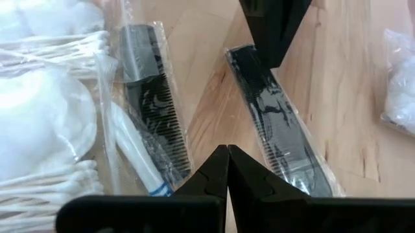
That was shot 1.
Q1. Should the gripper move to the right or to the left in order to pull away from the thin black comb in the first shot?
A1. left

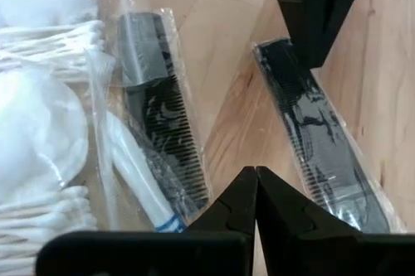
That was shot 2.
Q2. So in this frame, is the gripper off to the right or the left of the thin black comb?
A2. left

